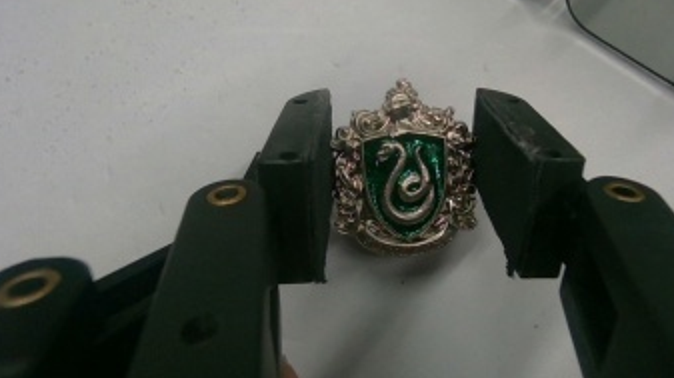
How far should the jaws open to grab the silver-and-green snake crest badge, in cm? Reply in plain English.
From the image, the width of the silver-and-green snake crest badge is estimated at 3.0 cm.

